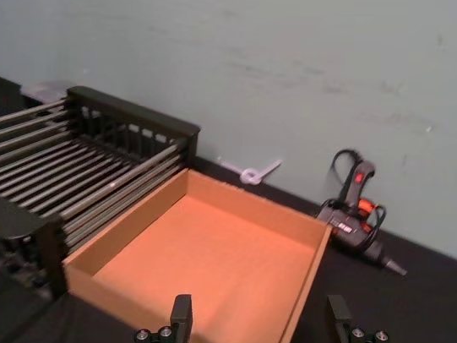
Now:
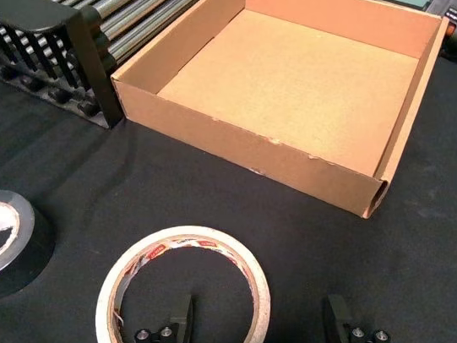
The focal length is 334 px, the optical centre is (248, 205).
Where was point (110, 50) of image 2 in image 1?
[66, 241]
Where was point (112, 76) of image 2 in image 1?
[64, 261]
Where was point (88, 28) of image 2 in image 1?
[51, 229]
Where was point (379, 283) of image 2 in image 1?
out of view
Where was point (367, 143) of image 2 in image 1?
[270, 324]
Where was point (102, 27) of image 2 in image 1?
[64, 227]
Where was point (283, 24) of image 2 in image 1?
[214, 211]
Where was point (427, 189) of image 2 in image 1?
out of view
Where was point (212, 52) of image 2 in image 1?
[154, 232]
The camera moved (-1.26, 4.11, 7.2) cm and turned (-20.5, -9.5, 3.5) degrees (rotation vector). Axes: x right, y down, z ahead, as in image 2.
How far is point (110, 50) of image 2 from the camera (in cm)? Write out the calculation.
Match in image 1: (66, 241)
Lens distortion: small
With the camera's turn undone = (66, 241) rotated by (20.5, 9.5, -3.5) degrees = (129, 130)
Shift in y = 130 - 50 = 80 px
Pixels from centre = 130 - 205 = -75 px
Depth = (focal length × move down - pixels from centre × move ahead) / shift = (334 × 4.11 - (-75) × 7.2) / 80 = (1372.74 - (-540)) / 80 = 1912.74 / 80 = 23.9 cm
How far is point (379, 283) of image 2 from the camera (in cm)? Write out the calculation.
Match in image 1: out of view, so can't triangulate
Depth by eye ≈ 19.1 cm
